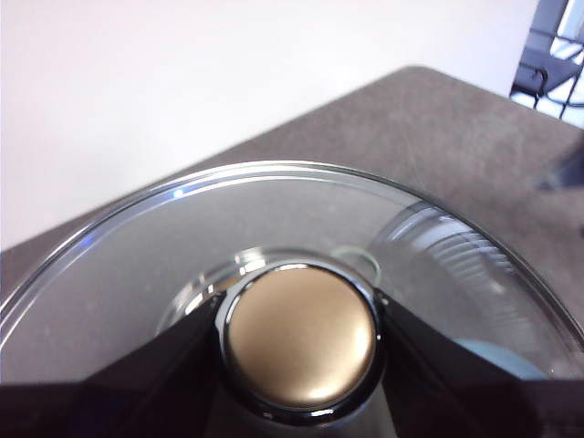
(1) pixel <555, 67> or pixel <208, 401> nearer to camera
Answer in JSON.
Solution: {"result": "pixel <208, 401>"}
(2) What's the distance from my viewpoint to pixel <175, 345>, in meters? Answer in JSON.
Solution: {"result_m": 0.093}
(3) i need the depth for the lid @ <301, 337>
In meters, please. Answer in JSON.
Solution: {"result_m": 0.098}
